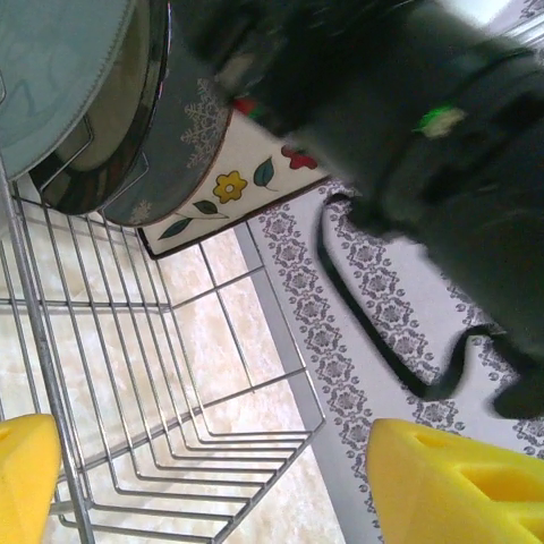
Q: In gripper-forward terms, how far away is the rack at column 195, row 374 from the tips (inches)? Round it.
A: I'd say 13 inches.
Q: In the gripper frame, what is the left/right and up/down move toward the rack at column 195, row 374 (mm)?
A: The gripper should go 20 millimeters left and 251 millimeters down.
